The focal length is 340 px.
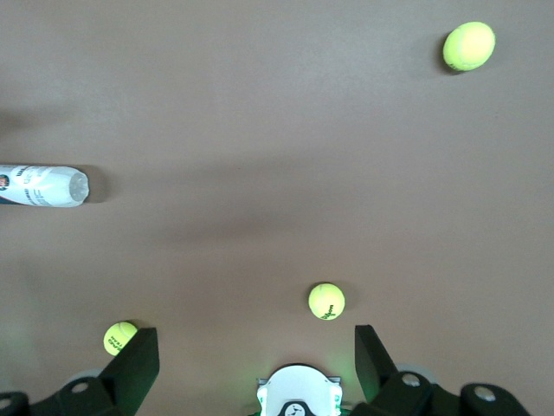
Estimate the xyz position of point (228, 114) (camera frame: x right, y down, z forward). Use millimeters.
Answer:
(-89, -165, 586)

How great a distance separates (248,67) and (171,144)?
0.194m

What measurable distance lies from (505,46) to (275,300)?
1.967 ft

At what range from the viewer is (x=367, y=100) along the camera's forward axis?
1.842 ft

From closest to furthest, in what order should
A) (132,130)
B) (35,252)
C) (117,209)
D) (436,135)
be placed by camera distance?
(436,135) < (132,130) < (117,209) < (35,252)

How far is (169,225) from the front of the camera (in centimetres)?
66.1

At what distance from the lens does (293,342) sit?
726 millimetres

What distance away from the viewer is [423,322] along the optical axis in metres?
0.686

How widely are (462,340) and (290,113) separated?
58.0 centimetres

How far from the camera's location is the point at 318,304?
62.8 centimetres

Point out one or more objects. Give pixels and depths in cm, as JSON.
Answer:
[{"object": "can", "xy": [43, 185], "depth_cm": 57.7}]

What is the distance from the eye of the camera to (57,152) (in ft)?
2.071

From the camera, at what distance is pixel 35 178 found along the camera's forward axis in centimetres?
58.0

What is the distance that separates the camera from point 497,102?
0.547 metres

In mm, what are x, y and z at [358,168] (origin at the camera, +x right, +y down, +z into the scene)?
(142, -73, 598)

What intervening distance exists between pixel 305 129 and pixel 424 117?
0.201m

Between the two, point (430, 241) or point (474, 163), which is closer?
point (474, 163)

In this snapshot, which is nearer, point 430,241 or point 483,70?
point 483,70
